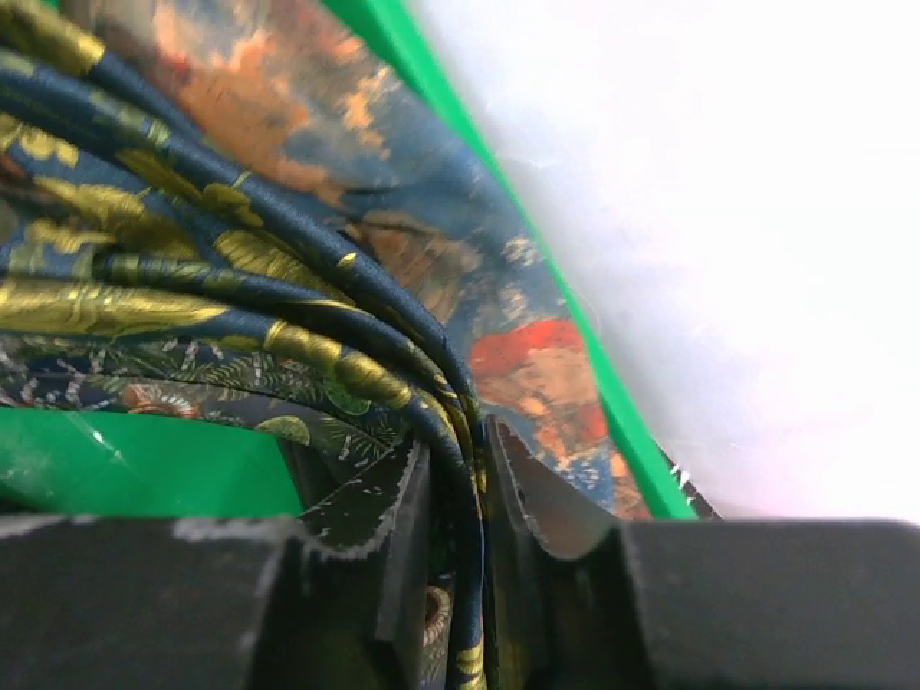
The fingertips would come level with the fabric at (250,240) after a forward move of 31 mm.
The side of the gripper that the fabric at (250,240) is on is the left.
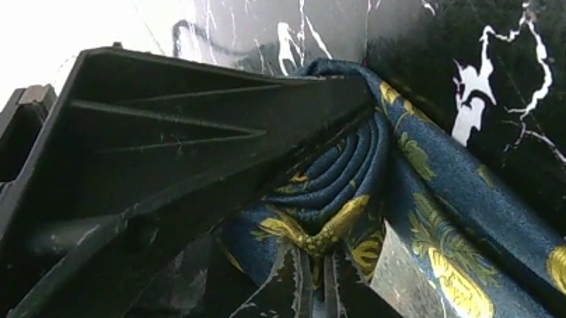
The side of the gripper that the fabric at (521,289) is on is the right.
